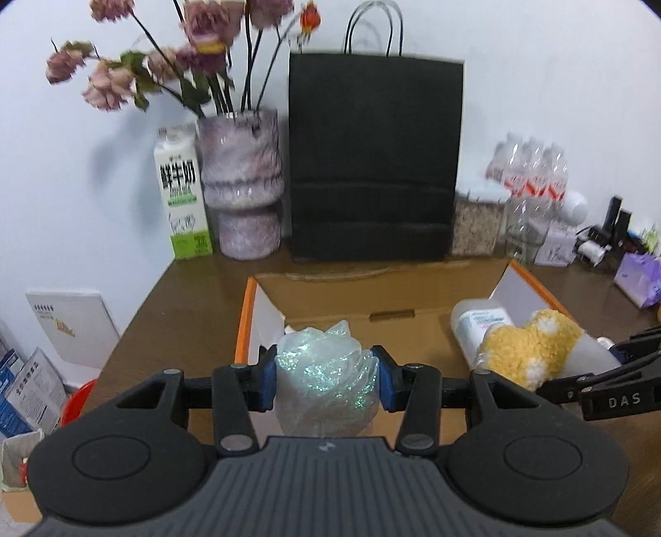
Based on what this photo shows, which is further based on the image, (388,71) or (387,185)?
(387,185)

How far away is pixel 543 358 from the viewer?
0.17 metres

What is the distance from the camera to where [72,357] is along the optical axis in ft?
2.73

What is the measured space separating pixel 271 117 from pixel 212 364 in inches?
13.54

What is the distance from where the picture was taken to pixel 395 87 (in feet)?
1.20

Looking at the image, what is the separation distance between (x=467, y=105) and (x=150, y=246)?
0.72m

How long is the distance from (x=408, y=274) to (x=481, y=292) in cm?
11.7

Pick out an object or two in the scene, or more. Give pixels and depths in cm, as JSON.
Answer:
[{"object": "open cardboard box", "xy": [330, 296], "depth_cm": 35.3}]

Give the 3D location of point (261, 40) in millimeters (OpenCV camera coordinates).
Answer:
(-111, -395, 397)

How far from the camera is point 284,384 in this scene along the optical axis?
0.400 feet

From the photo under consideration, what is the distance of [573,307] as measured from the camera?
0.37m

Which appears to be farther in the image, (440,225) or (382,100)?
(440,225)

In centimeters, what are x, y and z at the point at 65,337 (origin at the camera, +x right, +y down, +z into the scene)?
(-91.6, 21.2, 77.1)

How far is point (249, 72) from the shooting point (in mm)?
331

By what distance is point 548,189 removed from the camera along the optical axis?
0.49m

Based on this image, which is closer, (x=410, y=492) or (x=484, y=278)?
(x=410, y=492)

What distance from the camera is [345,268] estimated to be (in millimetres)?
486

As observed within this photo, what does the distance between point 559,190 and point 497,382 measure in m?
0.62
